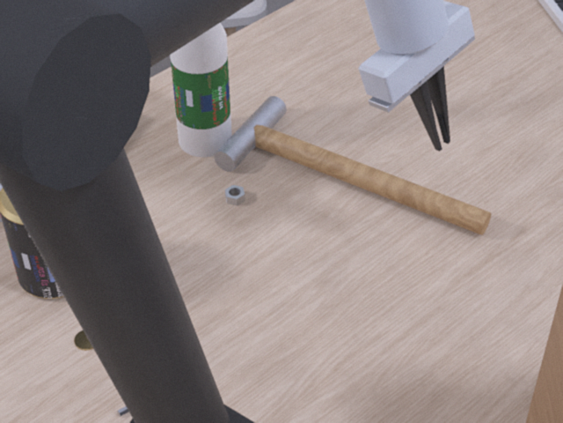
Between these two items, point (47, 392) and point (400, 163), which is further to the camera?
point (400, 163)

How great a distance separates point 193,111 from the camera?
1143 mm

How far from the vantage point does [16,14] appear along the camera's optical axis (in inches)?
16.37

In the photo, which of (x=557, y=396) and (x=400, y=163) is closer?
(x=557, y=396)

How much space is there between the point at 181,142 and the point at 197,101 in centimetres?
7.3

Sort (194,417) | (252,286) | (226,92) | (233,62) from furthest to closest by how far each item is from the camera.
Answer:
(233,62) > (226,92) > (252,286) > (194,417)

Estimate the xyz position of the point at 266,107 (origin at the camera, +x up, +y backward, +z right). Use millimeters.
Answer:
(116, -1206, -17)

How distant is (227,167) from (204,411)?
1.672ft

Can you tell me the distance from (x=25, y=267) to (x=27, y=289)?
35 millimetres

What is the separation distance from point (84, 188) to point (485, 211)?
0.675 m

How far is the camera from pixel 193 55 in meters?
1.091

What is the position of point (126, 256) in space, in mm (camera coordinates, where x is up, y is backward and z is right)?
(-22, -532, -77)

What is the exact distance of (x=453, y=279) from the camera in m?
1.058

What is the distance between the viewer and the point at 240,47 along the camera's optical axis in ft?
4.370

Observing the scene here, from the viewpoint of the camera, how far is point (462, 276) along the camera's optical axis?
3.481 ft

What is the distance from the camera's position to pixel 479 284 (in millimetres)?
1054

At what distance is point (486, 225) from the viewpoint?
3.604 feet
